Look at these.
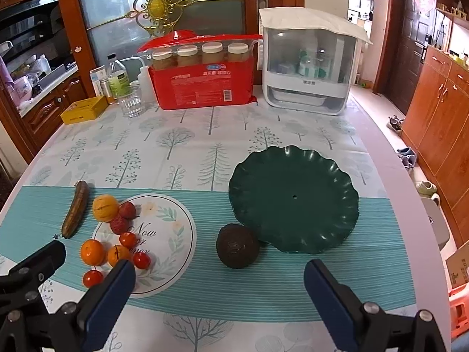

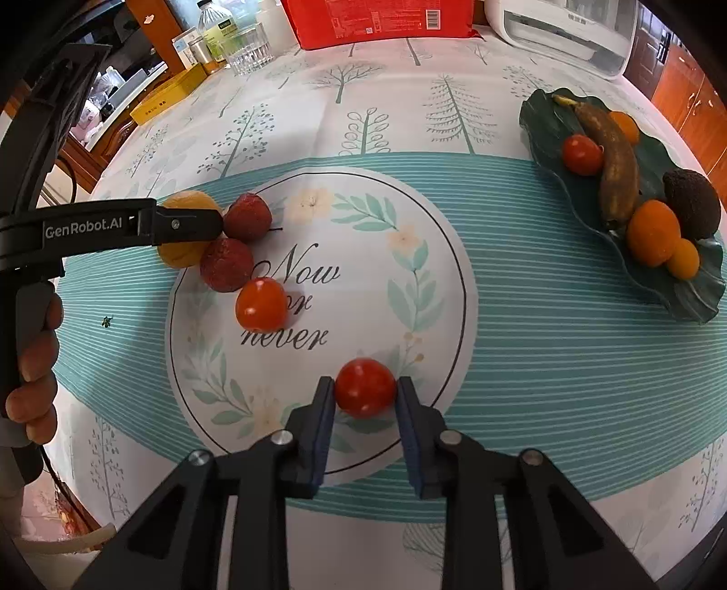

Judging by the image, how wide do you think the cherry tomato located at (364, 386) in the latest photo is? Roughly 26 mm.
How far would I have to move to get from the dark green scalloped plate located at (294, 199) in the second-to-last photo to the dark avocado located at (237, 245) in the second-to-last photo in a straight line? Around 154 mm.
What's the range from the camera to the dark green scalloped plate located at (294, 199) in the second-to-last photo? Somewhere near 380 mm.
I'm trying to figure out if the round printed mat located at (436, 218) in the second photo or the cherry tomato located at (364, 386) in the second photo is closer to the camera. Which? The nearer one is the cherry tomato.
